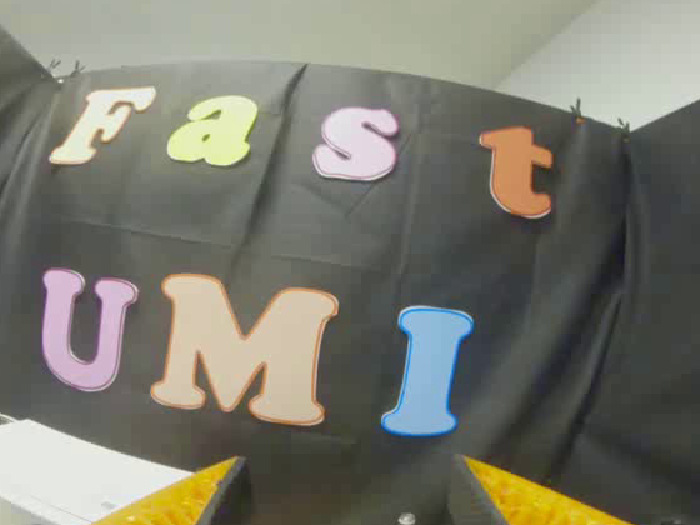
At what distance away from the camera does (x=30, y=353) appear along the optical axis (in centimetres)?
73.1

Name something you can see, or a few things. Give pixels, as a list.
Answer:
- microwave (25, 483)

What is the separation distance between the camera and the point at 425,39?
201.2 centimetres

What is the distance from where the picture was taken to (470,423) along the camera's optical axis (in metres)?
0.78

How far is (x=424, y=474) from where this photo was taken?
0.74m

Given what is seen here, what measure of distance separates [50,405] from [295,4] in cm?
228.2

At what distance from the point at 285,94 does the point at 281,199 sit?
349mm

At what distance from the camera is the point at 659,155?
2.652 ft

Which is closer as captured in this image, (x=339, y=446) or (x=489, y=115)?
(x=339, y=446)

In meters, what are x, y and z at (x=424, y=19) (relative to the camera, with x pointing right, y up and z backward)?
(0.409, 1.572, -1.862)

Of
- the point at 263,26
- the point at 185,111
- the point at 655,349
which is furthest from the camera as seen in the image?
the point at 263,26

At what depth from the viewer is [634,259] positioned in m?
0.81

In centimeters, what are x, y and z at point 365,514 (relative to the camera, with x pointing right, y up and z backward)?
(3.3, -61.5, -71.3)

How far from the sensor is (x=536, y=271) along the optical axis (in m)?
0.88

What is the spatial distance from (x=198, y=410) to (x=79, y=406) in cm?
30.2

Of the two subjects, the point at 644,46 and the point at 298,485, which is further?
the point at 644,46

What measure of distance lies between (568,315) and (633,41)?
54.69 inches

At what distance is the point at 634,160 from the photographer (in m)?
0.90
